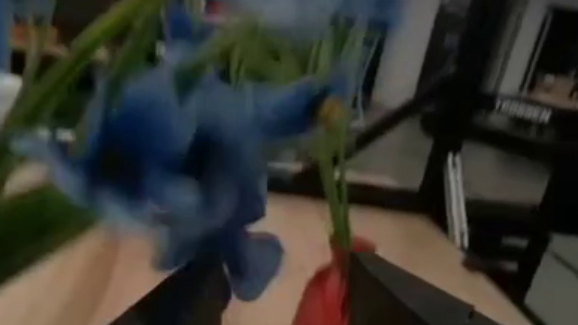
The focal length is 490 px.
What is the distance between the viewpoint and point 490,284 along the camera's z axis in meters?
0.61

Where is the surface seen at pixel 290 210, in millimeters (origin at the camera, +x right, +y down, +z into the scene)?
(1, 72, 717)

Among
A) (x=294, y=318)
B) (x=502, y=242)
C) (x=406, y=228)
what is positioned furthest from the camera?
(x=502, y=242)

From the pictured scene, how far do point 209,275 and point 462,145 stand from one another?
748 mm

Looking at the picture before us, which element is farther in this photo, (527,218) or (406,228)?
(527,218)

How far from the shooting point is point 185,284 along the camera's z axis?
0.08 m

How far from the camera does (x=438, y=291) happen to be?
0.09 meters

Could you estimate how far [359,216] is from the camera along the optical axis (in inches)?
29.20

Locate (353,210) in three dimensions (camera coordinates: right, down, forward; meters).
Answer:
(0.099, 0.077, 0.766)

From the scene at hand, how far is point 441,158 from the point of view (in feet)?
2.59

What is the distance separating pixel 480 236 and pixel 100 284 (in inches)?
24.44

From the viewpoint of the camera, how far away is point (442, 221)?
76.5cm

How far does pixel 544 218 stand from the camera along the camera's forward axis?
84.3 cm

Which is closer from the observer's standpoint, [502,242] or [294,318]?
[294,318]

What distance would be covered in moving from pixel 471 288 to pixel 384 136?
0.30 meters

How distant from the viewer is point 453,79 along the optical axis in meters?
0.76

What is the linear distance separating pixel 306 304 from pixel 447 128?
1.547 feet

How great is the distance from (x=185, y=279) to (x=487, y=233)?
819mm

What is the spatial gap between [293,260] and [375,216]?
0.23 metres

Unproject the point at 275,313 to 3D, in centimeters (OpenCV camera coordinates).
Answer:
(-1.3, 14.5, 45.4)

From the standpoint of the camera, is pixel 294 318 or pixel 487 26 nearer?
pixel 294 318

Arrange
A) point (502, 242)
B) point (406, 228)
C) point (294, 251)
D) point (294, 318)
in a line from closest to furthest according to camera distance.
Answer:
point (294, 318) < point (294, 251) < point (406, 228) < point (502, 242)

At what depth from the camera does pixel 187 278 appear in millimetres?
86
